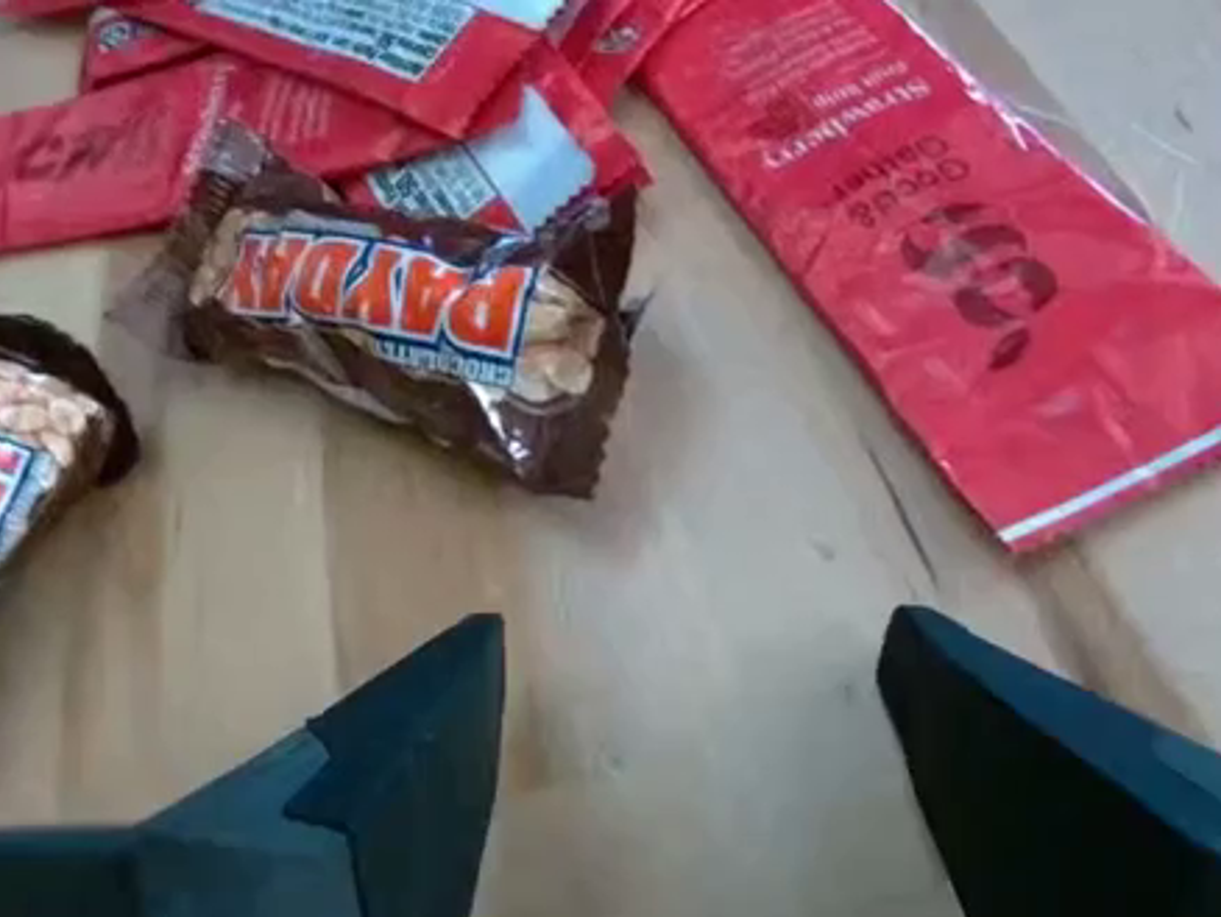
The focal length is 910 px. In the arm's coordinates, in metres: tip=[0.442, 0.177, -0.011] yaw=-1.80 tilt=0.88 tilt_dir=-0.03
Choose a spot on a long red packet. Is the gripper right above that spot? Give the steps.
Long red packet: pixel (974, 266)
Where the gripper would land: (724, 667)
Offset right in the image ≈ 0.039 m
Offset up in the image ≈ 0.056 m
Image right, in the arm's axes = (cos(yaw), sin(yaw)) = (cos(-1.80), sin(-1.80)) = (-0.227, -0.974)
Image up, in the arm's axes = (-sin(yaw), cos(yaw)) = (0.974, -0.227)
Move = offset right × image right + offset up × image up = 0.039 × (-0.227, -0.974) + 0.056 × (0.974, -0.227) = (0.046, -0.051) m
Goal = tip + move = (0.442, 0.177) + (0.046, -0.051) = (0.488, 0.126) m
Distance to move = √(0.046² + (-0.051)²) = 0.069 m
Lined up (within 0.02 m)? 0.069 ≥ 0.02, so no
